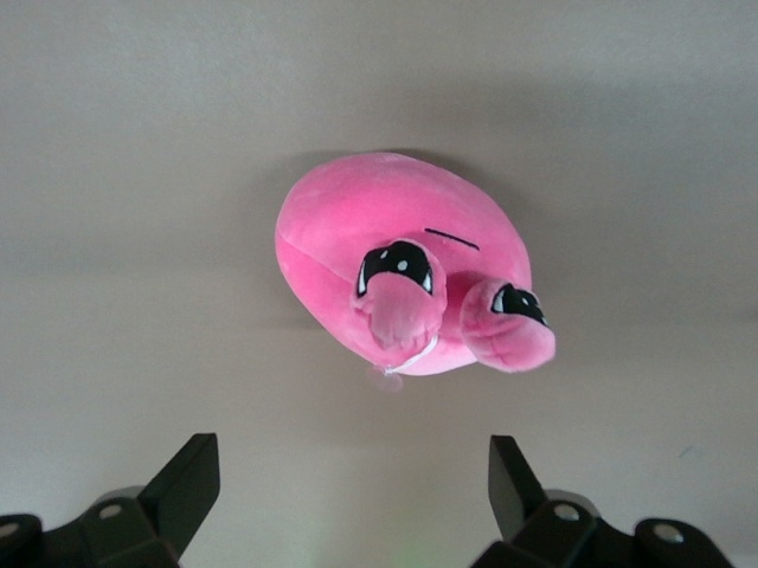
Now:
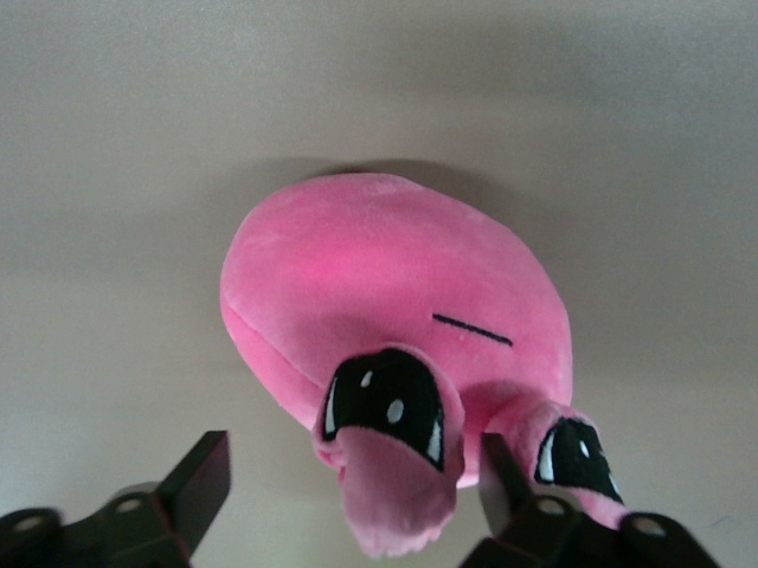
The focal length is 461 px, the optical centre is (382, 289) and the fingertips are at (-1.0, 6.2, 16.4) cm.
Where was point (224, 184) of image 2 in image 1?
[270, 172]
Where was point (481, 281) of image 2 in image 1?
[456, 208]
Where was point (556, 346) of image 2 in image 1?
[511, 256]
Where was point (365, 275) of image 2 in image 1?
[380, 205]
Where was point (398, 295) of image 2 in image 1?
[401, 216]
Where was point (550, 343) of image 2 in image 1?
[507, 253]
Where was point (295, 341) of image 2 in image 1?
[334, 254]
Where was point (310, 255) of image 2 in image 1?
[343, 197]
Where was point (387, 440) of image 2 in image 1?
[398, 276]
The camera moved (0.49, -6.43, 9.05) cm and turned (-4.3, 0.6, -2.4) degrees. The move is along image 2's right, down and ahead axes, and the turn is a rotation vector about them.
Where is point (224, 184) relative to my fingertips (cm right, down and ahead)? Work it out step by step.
Match in image 1: (270, 172)
Lens distortion: small
With the camera's turn undone = (270, 172) rotated by (4.3, -0.6, 2.4) degrees = (268, 129)
Disparity in y = 129 - 184 = -55 px
Pixels from centre = 129 - 289 = -160 px
Depth = (focal length * move down - pixels from centre * move ahead) / disparity = (461 * (-6.43) - (-160) * 9.05) / (-55) = (-2964.23 - (-1448)) / (-55) = -1516.23 / (-55) = 27.6 cm
Right of the camera = (x - centre x) * depth / focal length = (224 - 382) * 27.6 / 461 = -9.5 cm
Down from the camera = (y - centre y) * depth / focal length = (184 - 289) * 27.6 / 461 = -6.3 cm
From the fingertips = (right, down, depth) - fingertips = (-9.5, -6.3, 27.6) - (-1.0, 6.2, 16.4) = (-8.5, -12.5, 11.2) cm
If I closed now, would that point be between the fingertips? no
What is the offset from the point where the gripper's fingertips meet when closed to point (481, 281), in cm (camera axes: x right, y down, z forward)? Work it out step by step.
Match in image 1: (456, 208)
Lens distortion: small
With the camera's turn undone = (456, 208) rotated by (4.3, -0.6, 2.4) degrees = (456, 175)
Disparity in y = 175 - 281 = -106 px
Pixels from centre = 175 - 289 = -114 px
Depth = (focal length * move down - pixels from centre * move ahead) / disparity = (461 * (-6.43) - (-114) * 9.05) / (-106) = (-2964.23 - (-1031.7)) / (-106) = -1932.53 / (-106) = 18.2 cm
Right of the camera = (x - centre x) * depth / focal length = (481 - 382) * 18.2 / 461 = 3.9 cm
Down from the camera = (y - centre y) * depth / focal length = (281 - 289) * 18.2 / 461 = -0.3 cm
From the fingertips = (right, down, depth) - fingertips = (3.9, -0.3, 18.2) - (-1.0, 6.2, 16.4) = (4.9, -6.5, 1.8) cm
If I closed now, would that point be between the fingertips? no
